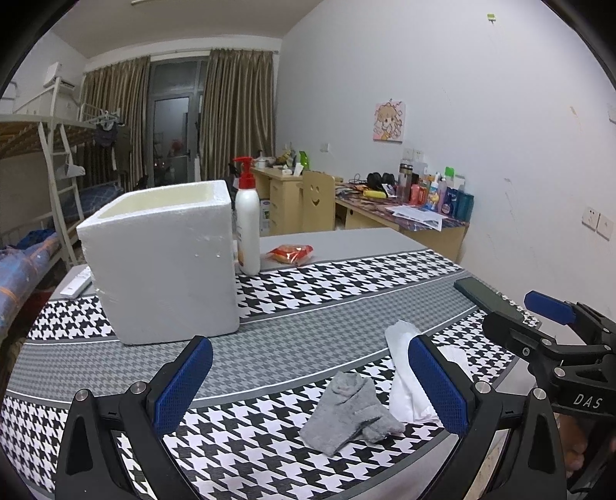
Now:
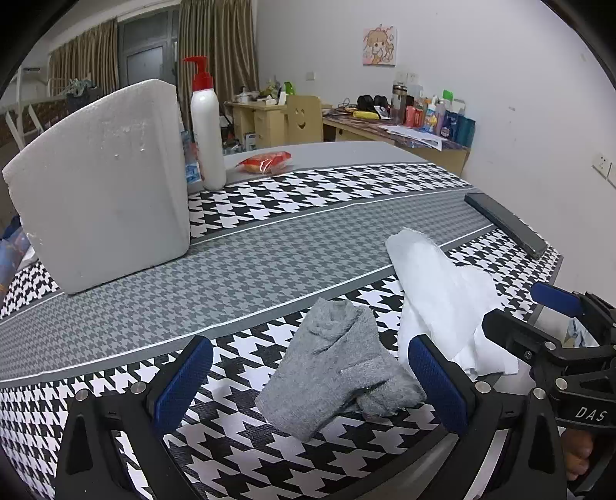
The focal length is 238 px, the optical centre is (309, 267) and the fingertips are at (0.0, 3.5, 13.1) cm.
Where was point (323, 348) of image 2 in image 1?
[342, 401]
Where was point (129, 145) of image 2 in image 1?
[207, 250]
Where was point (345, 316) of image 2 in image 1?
[356, 383]
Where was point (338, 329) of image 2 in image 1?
[353, 390]
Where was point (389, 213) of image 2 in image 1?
[389, 305]
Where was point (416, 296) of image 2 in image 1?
[403, 370]
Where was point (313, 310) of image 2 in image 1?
[334, 379]
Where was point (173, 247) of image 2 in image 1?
[229, 325]
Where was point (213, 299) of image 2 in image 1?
[263, 367]
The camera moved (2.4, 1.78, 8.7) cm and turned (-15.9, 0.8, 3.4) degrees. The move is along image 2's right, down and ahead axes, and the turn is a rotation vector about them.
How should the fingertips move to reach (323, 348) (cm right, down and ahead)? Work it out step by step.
In image 1: (342, 401)
Lens distortion: too large to triangulate
Depth by eye ≈ 12.1 cm
Right of the camera ≈ 0.7 cm
Down from the camera ≈ 4.3 cm
From the fingertips = (right, down, depth) − fingertips = (0.7, 4.3, 12.1) − (0.0, 3.5, 13.1) = (0.7, 0.8, -1.0) cm
Would closing now pinch that exact spot? yes
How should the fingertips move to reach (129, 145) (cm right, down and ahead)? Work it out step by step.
In image 1: (207, 250)
Lens distortion: too large to triangulate
Depth by eye ≈ 11.5 cm
Right of the camera ≈ -12.8 cm
Down from the camera ≈ -8.7 cm
From the fingertips = (right, down, depth) − fingertips = (-12.8, -8.7, 11.5) − (0.0, 3.5, 13.1) = (-12.8, -12.2, -1.6) cm
Would closing now pinch that exact spot? no
